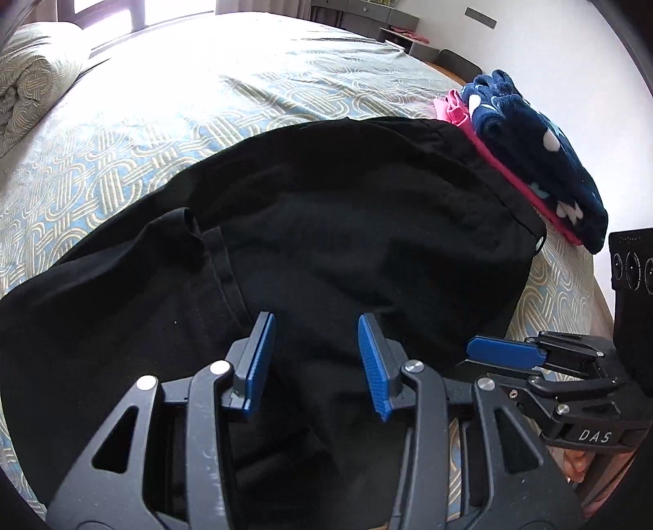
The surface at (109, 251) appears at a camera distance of 0.13 m.
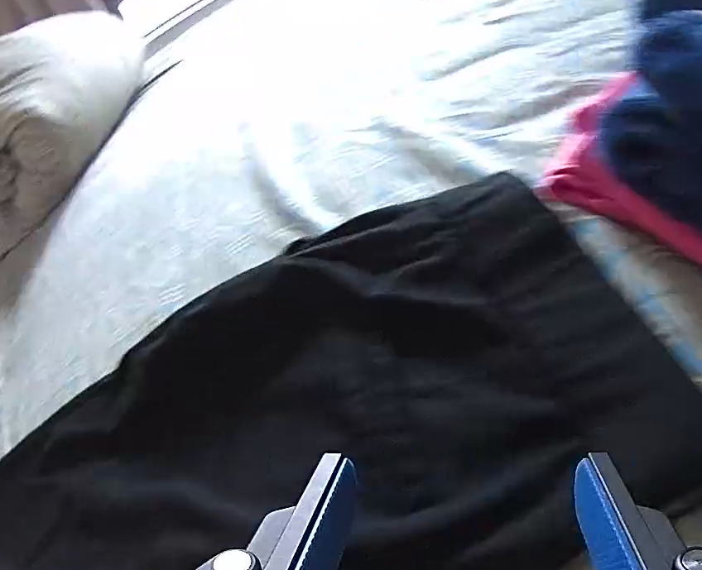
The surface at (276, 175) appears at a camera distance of 0.45 m.
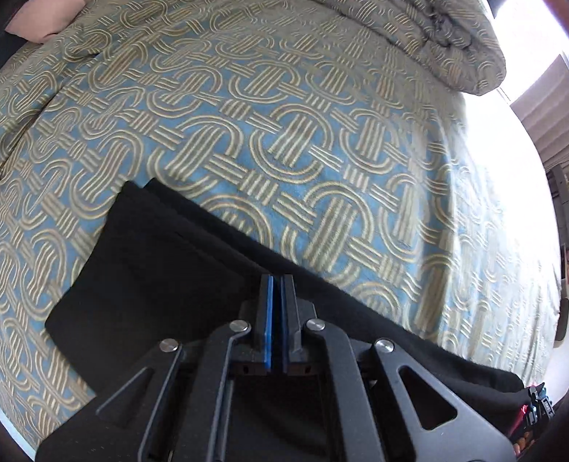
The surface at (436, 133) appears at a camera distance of 0.21 m.
